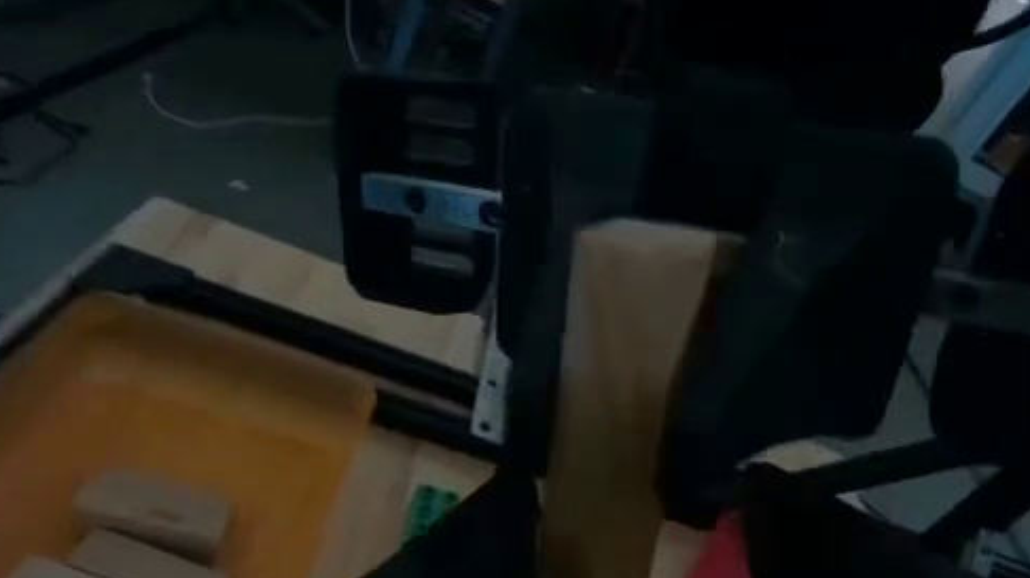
- Length of the small block at [136, 502] (longest side) (mm)? Roughly is fine. Number only.
= 78
- Depth comparison between the orange tray at [145, 388] and the small block at [136, 502]: which is farther?
= orange tray
